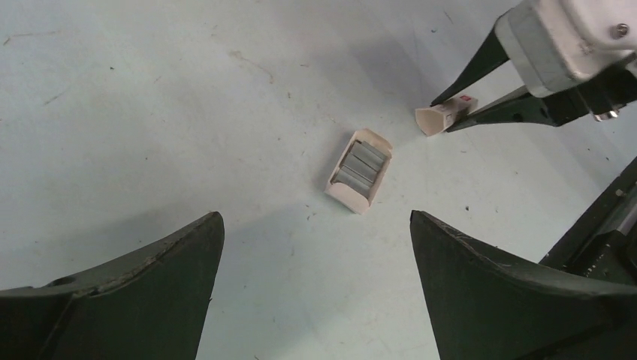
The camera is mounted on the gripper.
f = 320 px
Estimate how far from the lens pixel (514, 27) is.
17 cm
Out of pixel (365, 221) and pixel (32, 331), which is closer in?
pixel (32, 331)
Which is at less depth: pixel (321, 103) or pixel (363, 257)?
pixel (363, 257)
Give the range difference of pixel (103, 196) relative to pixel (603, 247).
-13 cm
